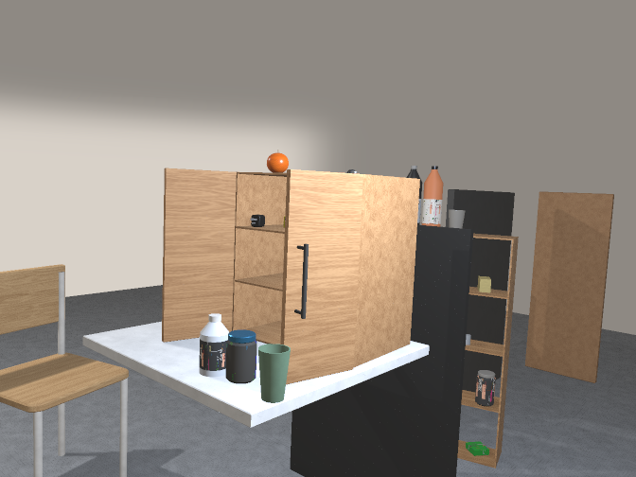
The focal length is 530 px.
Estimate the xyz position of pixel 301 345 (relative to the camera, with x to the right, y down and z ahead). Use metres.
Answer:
(-0.039, 0.250, 1.233)

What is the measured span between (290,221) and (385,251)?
36.4 centimetres

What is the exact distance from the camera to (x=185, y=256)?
4.935ft

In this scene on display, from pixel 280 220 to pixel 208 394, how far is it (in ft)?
2.39

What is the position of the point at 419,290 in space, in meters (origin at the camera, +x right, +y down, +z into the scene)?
(0.353, 0.179, 1.851)

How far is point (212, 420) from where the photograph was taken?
2.74m

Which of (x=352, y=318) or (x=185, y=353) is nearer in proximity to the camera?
(x=352, y=318)

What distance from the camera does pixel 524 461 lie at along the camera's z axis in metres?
2.49

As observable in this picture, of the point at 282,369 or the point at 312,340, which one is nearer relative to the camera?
the point at 282,369

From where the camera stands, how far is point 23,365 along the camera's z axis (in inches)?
82.98

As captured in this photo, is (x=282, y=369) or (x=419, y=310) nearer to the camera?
(x=282, y=369)

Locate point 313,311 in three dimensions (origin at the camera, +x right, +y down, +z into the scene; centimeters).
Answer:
(-1.0, 17.2, 124.6)

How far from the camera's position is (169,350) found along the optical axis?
1429 mm

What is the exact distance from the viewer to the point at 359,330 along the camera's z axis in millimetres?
1369

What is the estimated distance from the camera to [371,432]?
201.2 centimetres

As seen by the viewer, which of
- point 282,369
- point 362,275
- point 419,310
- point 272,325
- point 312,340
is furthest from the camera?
point 419,310

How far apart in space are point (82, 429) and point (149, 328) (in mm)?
1304

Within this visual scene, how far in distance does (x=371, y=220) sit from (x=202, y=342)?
1.699 feet

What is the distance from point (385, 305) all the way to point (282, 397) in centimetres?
45.4

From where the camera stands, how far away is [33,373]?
80.00 inches

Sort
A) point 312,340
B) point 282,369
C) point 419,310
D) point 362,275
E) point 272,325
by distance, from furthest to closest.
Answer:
point 419,310 → point 272,325 → point 362,275 → point 312,340 → point 282,369

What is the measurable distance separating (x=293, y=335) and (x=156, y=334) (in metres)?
0.56

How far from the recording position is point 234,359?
3.953ft
